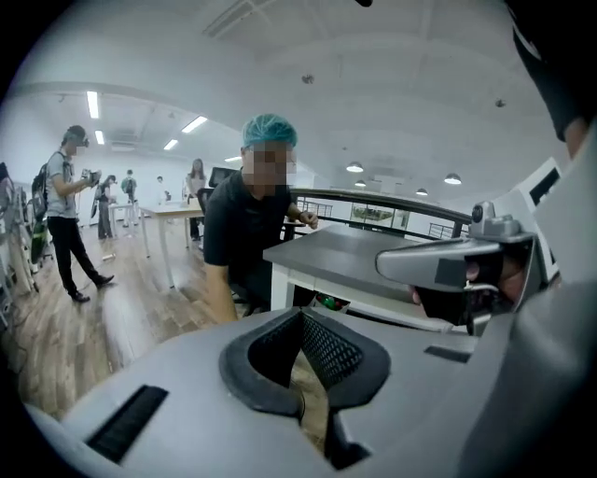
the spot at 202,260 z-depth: 175 cm
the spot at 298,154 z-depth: 397 cm
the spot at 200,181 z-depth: 229 cm
